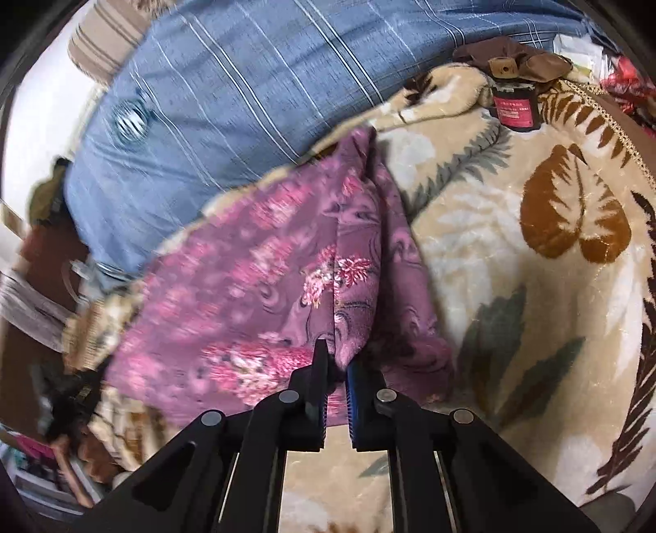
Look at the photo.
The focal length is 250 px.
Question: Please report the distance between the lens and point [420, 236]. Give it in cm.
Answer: 16.6cm.

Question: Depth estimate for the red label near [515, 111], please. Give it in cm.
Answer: The red label near [515, 111] sits about 17.6cm away.

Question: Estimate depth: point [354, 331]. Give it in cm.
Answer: I'd say 11.3cm.

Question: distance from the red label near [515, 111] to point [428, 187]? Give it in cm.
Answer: Approximately 16.0cm.

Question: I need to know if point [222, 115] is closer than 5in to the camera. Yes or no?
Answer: No.

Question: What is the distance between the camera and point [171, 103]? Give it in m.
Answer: Around 0.294m.

